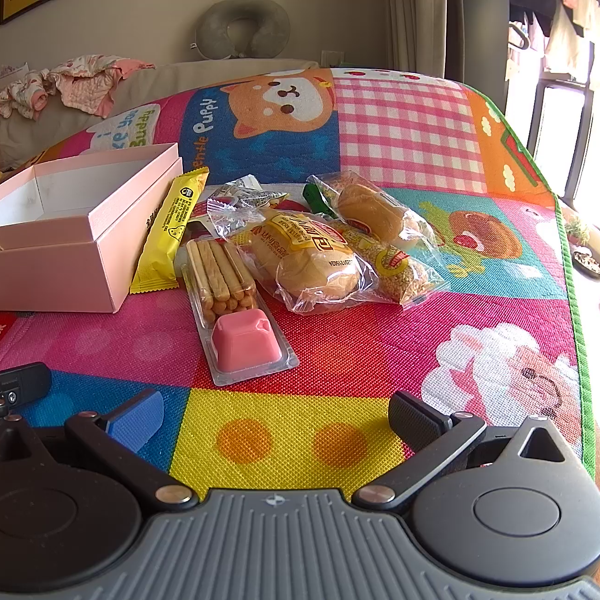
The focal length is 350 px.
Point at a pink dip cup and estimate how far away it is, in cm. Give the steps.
Position in the image: (241, 318)
Edges: (212, 348), (274, 333)
Size in the image = sqrt((274 - 212)^2 + (348 - 333)^2) = 64 px
Physical size ≈ 3.2 cm
Distance = focal length * physical size / size in the image = 350 * 3.2 / 64 = 17.5 cm
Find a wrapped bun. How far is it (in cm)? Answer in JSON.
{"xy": [308, 263], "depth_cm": 18.5}
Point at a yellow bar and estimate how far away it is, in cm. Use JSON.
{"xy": [172, 230], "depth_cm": 23.8}
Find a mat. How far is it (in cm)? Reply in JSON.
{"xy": [284, 438], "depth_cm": 14.2}
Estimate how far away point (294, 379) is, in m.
0.168
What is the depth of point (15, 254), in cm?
17.2
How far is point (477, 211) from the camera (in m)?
0.333
